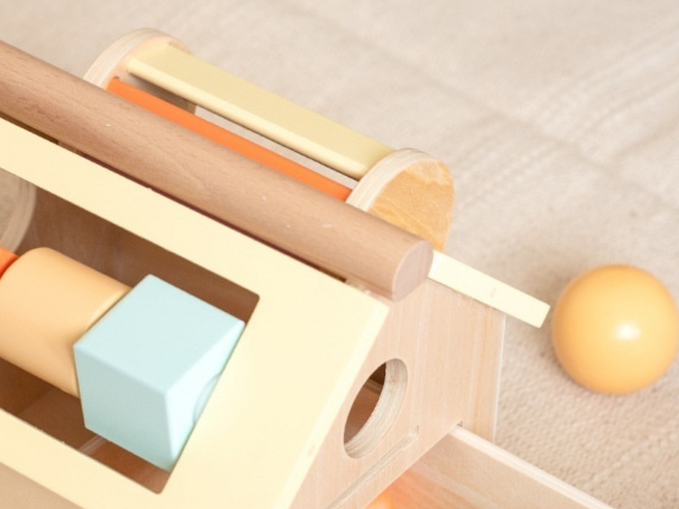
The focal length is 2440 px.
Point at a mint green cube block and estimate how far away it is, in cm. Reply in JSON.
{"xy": [152, 368], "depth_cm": 81.2}
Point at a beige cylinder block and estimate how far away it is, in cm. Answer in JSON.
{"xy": [47, 313], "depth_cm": 84.9}
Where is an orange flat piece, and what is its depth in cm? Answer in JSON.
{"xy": [228, 138], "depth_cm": 90.5}
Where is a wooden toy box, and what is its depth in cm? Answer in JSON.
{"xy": [242, 480], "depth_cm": 81.7}
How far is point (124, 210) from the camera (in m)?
0.849
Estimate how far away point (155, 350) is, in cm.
81.7
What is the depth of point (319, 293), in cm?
81.5
